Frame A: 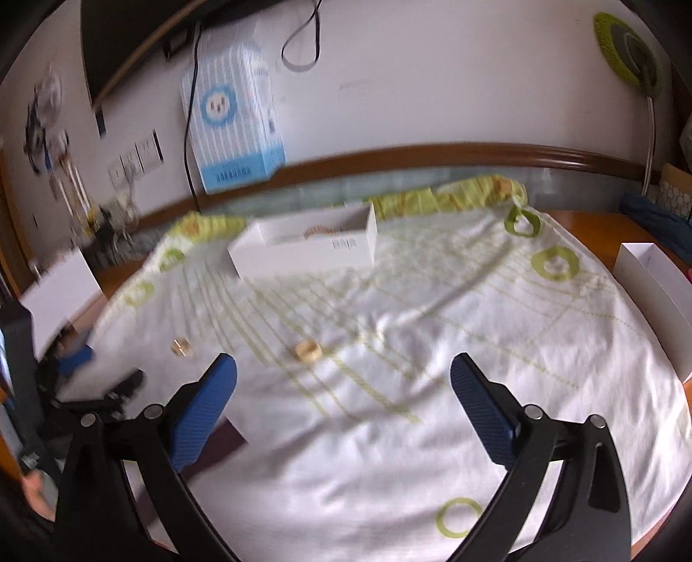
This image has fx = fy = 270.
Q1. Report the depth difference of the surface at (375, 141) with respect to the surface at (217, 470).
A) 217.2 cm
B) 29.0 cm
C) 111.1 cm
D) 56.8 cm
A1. B) 29.0 cm

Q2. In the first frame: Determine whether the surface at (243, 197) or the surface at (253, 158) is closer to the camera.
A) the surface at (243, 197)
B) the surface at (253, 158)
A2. B) the surface at (253, 158)

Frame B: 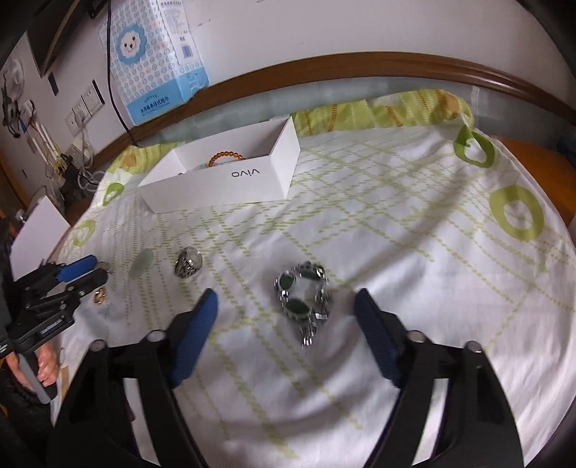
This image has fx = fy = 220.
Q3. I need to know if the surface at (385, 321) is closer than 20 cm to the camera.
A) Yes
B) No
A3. A) Yes

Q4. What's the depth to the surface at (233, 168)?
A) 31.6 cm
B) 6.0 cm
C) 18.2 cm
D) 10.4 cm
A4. C) 18.2 cm

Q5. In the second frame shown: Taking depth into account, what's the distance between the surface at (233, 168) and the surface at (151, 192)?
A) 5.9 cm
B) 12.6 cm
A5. B) 12.6 cm

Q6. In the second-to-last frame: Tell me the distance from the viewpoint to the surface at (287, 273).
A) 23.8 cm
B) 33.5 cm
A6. B) 33.5 cm

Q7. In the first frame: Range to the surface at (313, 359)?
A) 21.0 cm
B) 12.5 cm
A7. A) 21.0 cm

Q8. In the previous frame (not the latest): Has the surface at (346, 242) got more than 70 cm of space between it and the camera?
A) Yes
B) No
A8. B) No

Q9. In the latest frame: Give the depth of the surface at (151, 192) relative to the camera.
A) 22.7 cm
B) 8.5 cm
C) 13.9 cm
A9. A) 22.7 cm

